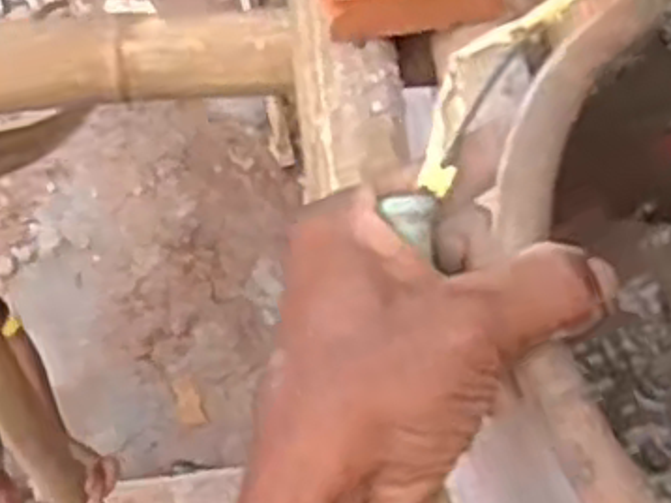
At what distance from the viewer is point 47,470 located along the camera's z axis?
136.1 cm

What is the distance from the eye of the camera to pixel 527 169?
351 millimetres

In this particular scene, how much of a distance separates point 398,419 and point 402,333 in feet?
0.08

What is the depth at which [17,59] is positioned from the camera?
72.7cm

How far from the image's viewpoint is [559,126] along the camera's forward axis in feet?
1.18

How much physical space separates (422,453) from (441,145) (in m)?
0.09

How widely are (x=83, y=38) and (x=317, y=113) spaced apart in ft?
0.57

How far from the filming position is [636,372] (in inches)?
18.69

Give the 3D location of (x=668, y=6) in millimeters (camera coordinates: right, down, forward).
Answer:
(114, -83, 394)

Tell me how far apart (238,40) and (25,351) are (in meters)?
0.98

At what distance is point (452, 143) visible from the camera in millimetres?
342

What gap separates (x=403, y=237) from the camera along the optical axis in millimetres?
329

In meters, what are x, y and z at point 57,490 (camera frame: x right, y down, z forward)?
(-0.341, 0.293, 1.378)

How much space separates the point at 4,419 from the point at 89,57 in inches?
26.11

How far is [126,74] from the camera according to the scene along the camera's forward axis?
0.73 metres

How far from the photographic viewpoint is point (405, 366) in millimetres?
302

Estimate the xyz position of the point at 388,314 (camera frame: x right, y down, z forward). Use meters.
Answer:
(0.015, 0.017, 0.309)
